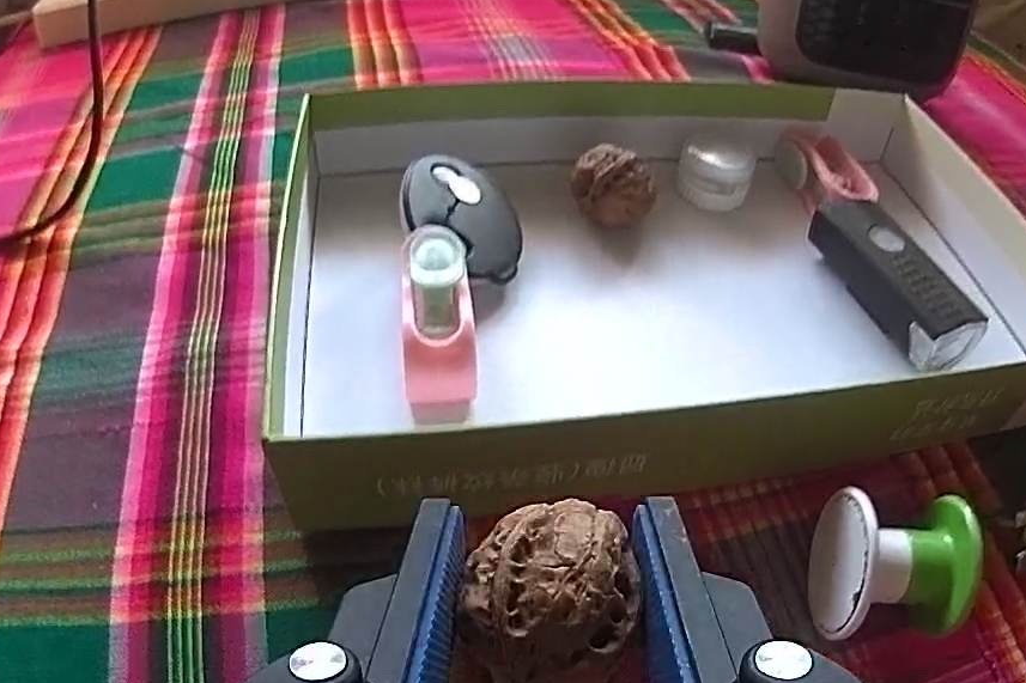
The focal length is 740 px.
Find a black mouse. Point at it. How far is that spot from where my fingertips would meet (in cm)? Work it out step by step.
Where the fingertips would meet: at (543, 524), depth ≈ 13.1 cm
Black mouse: at (462, 214), depth ≈ 21.2 cm
Forward = object depth - fingertip depth = 21.2 - 13.1 = 8.1 cm
Right of the fingertips ≈ -2.4 cm
Down from the fingertips ≈ -6.9 cm
Straight-line distance = √(forward² + right² + down²) = √(8.1² + (-2.4)² + (-6.9)²) = 10.9 cm
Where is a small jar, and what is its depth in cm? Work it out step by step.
Position in the image: (716, 172)
Edges: (676, 173), (751, 181)
Span in pixels = √((751 - 676)² + (181 - 173)²) = 75 px
Physical span ≈ 2.7 cm
Distance = focal length · physical span / span in pixels = 740 · 2.7 / 75 = 26.6 cm
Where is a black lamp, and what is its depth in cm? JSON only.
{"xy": [899, 274], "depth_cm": 20.8}
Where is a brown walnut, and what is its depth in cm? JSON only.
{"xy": [552, 591], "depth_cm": 9.8}
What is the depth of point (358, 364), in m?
0.195
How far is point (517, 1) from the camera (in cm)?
40.1
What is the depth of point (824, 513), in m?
0.159
